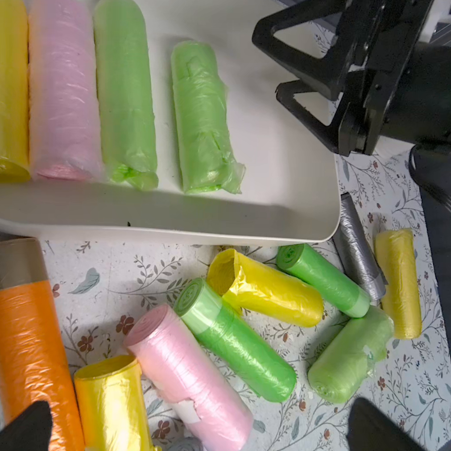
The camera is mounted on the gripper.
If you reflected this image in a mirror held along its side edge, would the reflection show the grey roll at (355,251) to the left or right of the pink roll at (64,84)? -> left
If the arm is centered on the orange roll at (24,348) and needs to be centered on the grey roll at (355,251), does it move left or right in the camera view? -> right
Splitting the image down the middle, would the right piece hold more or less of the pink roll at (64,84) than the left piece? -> less
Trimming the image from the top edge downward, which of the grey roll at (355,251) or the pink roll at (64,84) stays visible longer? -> the grey roll
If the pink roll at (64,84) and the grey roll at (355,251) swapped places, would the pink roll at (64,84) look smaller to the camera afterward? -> yes
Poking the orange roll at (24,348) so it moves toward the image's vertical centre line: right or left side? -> left
